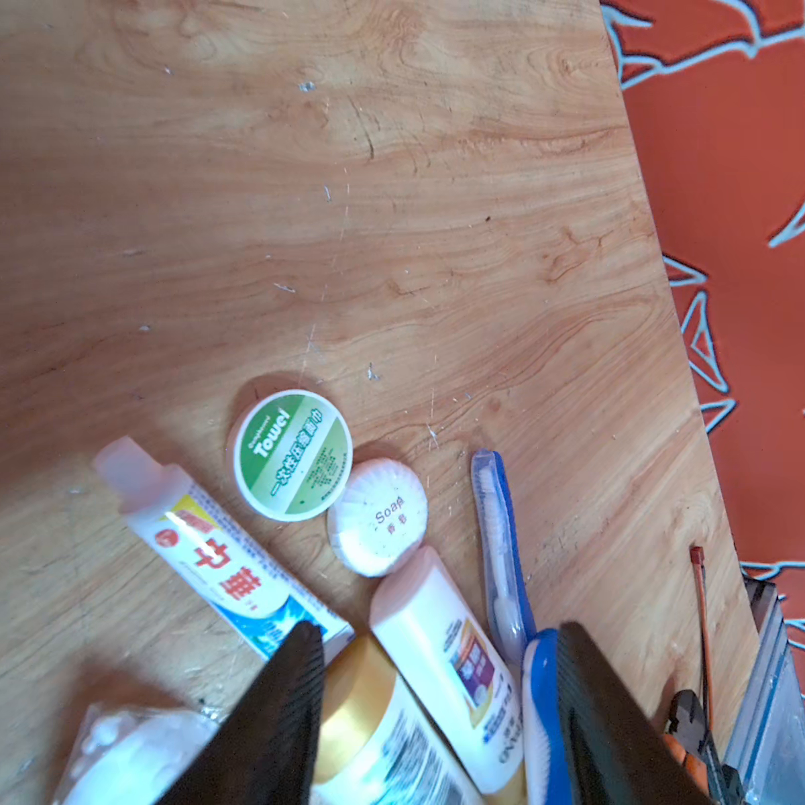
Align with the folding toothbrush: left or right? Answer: right
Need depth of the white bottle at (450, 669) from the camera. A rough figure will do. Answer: 18 centimetres
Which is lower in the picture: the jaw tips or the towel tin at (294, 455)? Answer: the jaw tips
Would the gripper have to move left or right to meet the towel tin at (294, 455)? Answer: left
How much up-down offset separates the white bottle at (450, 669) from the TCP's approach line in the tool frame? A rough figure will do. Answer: down 9 centimetres
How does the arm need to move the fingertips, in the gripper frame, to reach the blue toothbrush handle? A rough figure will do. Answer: right 4 centimetres, down 12 centimetres, forward 6 centimetres
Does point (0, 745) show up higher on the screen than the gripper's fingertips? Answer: no
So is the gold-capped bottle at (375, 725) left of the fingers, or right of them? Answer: left
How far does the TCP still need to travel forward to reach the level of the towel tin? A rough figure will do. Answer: 8 centimetres
